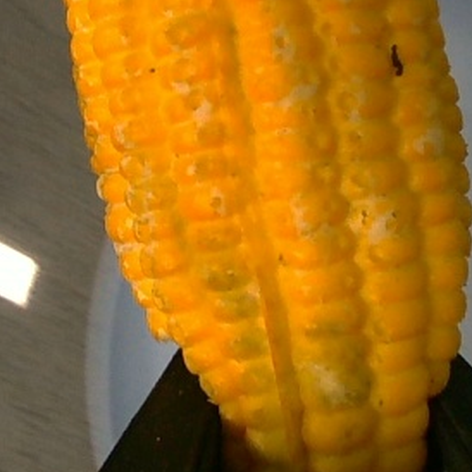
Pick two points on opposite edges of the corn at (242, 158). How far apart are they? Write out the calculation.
Physical size ≈ 4.3 cm
Edge pixels: (99, 178), (460, 128)
Size in pixels = √((460 − 99)² + (178 − 128)²) = 364 px
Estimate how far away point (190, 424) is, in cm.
7.3
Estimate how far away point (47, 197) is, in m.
0.293
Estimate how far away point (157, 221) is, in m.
0.077
